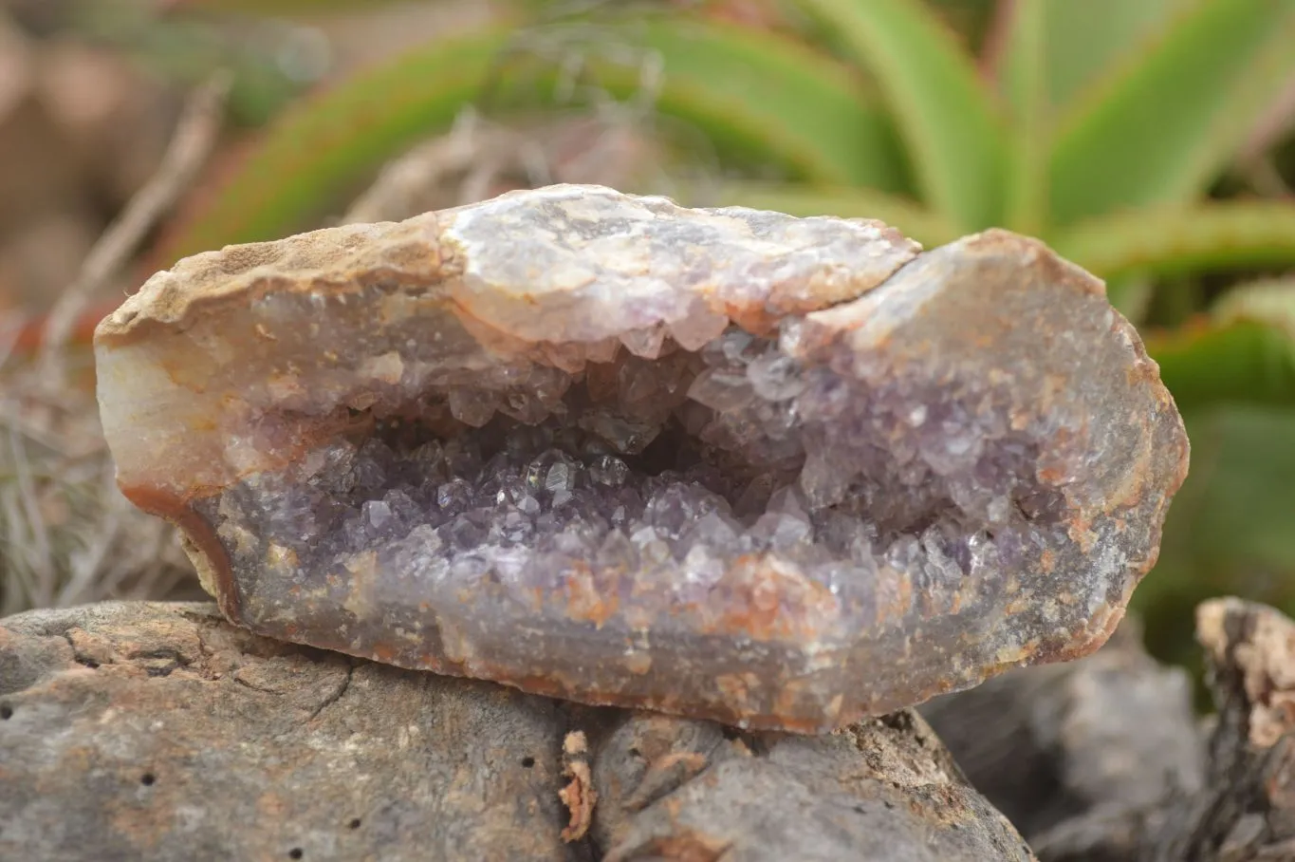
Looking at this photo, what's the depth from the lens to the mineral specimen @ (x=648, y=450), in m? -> 0.193 m.
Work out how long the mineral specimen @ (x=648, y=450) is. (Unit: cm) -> 10.8 cm.
